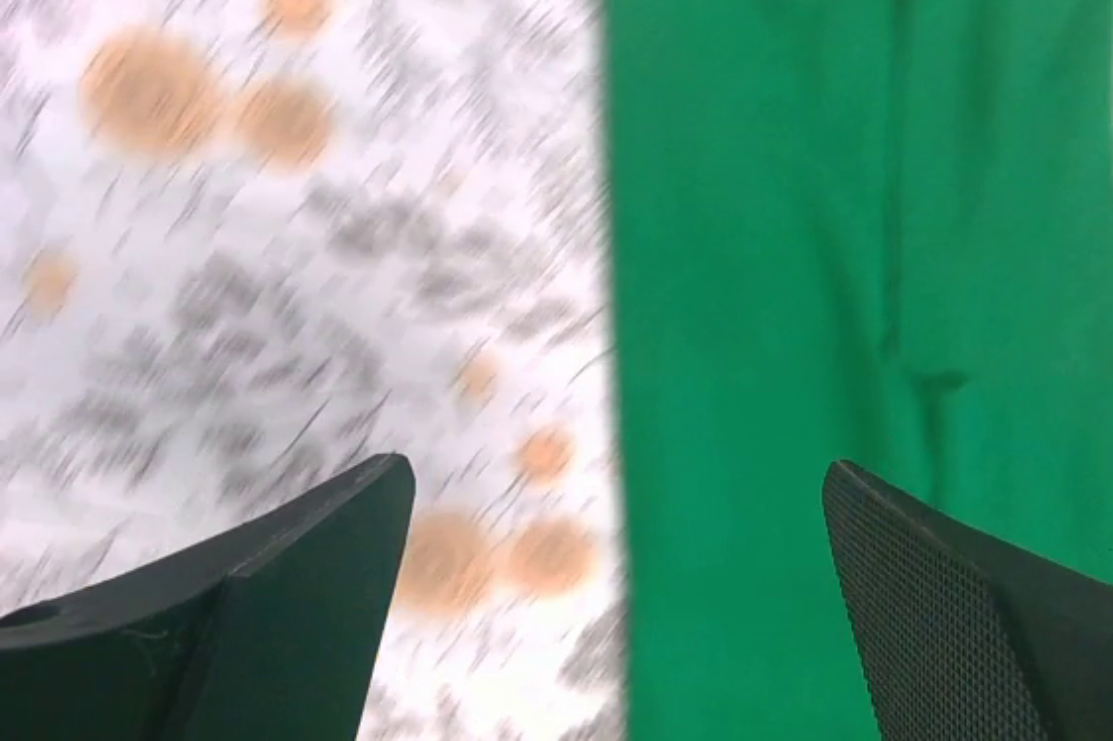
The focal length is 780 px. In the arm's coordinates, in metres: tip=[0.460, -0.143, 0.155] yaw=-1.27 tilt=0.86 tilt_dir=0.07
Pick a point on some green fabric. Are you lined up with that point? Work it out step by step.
Green fabric: at (864, 90)
Going straight down, the gripper lands at: (521, 415)
Error right in the image ≈ 0.129 m
Error up in the image ≈ 0.122 m
Image right, in the arm's axes = (cos(yaw), sin(yaw)) = (cos(-1.27), sin(-1.27)) = (0.296, -0.955)
Image up, in the arm's axes = (-sin(yaw), cos(yaw)) = (0.955, 0.296)
Move = error right × image right + error up × image up = 0.129 × (0.296, -0.955) + 0.122 × (0.955, 0.296) = (0.155, -0.087) m
Goal = tip + move = (0.460, -0.143) + (0.155, -0.087) = (0.615, -0.230) m
Length of the move = √(0.155² + (-0.087)²) = 0.178 m
Lined up (within 0.02 m)? 0.178 ≥ 0.02, so no
